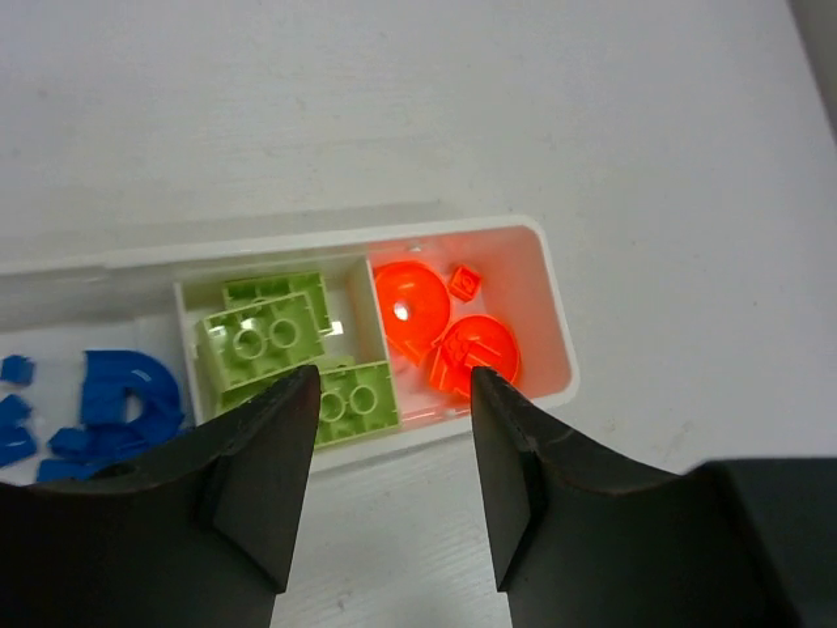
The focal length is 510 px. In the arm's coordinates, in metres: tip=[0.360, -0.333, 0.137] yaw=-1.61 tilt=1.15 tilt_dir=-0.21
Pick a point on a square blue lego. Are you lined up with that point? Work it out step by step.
Square blue lego: at (18, 369)
Where the gripper would land if lowered straight down: (342, 399)
Error right in the picture ≈ -0.134 m
Error up in the picture ≈ 0.012 m
Picture right, in the arm's axes = (cos(yaw), sin(yaw)) = (cos(-1.61), sin(-1.61)) = (-0.039, -0.999)
Picture up, in the arm's axes = (-sin(yaw), cos(yaw)) = (0.999, -0.039)
Move = error right * picture right + error up * picture up = -0.134 * (-0.039, -0.999) + 0.012 * (0.999, -0.039) = (0.017, 0.133) m
Target = tip + move = (0.360, -0.333) + (0.017, 0.133) = (0.377, -0.200) m
Length of the move = sqrt(0.017^2 + 0.133^2) = 0.134 m
Lined up (within 0.02 m)? 0.134 >= 0.02, so no
